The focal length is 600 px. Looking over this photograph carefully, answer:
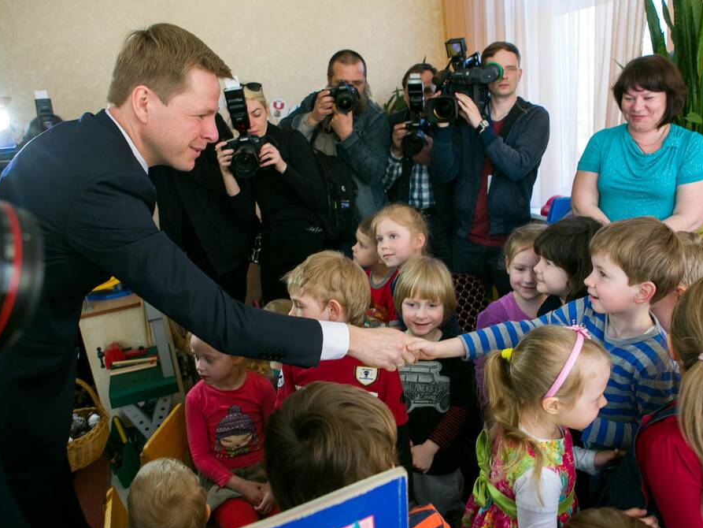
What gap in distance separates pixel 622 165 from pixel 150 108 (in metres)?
1.73

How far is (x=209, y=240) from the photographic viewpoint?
9.15 ft

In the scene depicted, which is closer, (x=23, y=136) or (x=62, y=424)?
(x=62, y=424)

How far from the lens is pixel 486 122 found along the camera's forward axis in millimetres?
2587

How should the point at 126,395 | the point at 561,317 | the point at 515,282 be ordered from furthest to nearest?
the point at 126,395 > the point at 515,282 > the point at 561,317

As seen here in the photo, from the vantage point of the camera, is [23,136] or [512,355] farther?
[23,136]

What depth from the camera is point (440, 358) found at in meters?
1.85

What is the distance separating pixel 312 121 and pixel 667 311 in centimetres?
195

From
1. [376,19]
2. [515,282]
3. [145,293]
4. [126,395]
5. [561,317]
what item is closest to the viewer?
[145,293]

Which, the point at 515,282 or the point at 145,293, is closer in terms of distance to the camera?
the point at 145,293

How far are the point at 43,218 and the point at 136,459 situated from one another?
1691 millimetres

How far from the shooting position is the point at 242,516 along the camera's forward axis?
1.67 meters

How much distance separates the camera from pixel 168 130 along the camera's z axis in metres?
1.33

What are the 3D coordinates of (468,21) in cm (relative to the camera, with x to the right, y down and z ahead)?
(88, -182, 445)

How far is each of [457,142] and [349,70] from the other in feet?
2.18

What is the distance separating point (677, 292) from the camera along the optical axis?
1.60 metres

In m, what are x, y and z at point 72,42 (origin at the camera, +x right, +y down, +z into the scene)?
(-1.76, -1.40, 3.87)

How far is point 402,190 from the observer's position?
3060 mm

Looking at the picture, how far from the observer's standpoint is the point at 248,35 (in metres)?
4.25

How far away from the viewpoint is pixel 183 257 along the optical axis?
1260mm

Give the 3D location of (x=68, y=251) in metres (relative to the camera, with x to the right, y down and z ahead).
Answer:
(-0.57, -0.02, 1.24)

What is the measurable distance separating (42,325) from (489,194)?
77.9 inches

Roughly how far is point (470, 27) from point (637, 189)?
270 centimetres
